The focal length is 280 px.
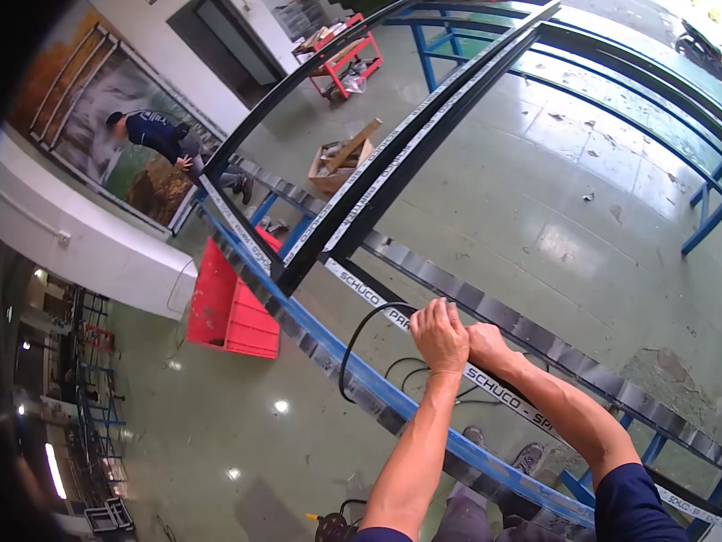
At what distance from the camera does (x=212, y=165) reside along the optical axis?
1.185 m

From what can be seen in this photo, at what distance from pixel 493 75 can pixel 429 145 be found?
0.389 meters

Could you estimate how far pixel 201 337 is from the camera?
1.657 metres

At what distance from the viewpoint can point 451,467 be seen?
42.0 cm

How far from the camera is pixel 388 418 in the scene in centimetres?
50.9

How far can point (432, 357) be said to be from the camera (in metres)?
0.437

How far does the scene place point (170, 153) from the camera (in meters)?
1.677

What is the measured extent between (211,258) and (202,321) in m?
0.453

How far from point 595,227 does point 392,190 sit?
1247 millimetres

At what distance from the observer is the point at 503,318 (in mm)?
475

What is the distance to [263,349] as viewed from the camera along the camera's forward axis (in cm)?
159.5

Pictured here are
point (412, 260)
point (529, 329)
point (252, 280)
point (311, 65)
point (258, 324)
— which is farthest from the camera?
point (258, 324)

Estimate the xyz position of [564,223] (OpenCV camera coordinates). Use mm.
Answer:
(1073, -258, 1177)

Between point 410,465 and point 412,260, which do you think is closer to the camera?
point 410,465

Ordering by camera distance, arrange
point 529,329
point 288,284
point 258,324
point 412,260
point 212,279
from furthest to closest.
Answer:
point 212,279 → point 258,324 → point 288,284 → point 412,260 → point 529,329

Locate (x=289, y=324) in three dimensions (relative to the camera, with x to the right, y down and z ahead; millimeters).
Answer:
(-186, 135, 696)

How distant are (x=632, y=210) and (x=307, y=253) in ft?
5.517

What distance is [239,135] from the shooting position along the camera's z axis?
1232mm

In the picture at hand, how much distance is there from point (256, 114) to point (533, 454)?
6.976 ft

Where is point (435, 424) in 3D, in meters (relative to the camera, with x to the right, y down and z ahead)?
(0.100, 0.222, 0.347)

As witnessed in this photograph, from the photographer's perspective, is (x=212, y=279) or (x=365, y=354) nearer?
(x=365, y=354)

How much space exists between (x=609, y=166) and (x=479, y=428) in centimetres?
168.3

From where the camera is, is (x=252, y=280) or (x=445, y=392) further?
(x=252, y=280)
